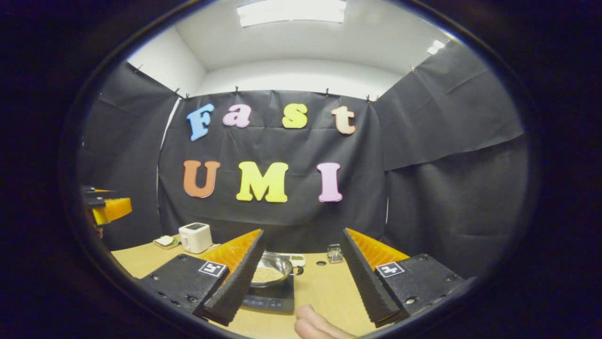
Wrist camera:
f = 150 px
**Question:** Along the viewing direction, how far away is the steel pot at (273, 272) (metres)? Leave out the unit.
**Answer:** 0.465

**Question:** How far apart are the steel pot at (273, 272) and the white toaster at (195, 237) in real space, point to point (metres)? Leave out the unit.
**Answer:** 0.472

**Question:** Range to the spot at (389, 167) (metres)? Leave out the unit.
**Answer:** 1.006

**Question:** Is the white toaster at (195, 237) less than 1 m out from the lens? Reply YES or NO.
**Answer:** YES

